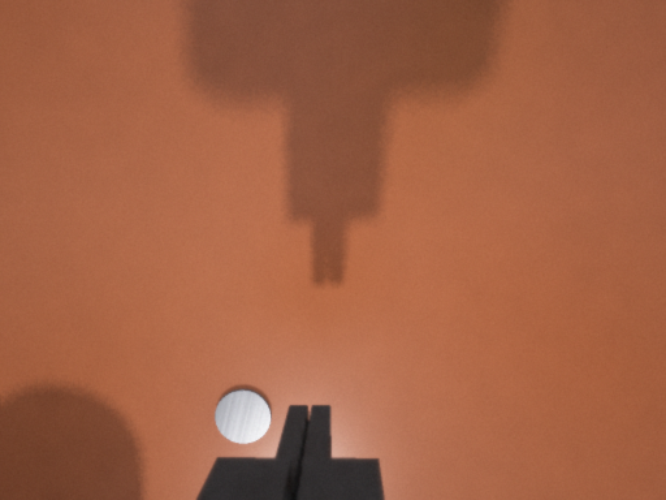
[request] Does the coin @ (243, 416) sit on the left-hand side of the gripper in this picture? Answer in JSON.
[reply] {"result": true}
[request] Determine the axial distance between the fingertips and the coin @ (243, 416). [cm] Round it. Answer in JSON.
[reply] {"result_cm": 5}
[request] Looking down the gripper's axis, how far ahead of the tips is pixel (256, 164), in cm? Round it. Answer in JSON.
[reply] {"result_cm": 5}
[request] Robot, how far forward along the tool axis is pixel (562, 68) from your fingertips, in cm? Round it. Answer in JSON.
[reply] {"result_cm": 5}
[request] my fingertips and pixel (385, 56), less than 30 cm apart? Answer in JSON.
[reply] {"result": true}
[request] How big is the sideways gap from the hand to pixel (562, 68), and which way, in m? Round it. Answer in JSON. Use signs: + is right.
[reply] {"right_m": 0.09}
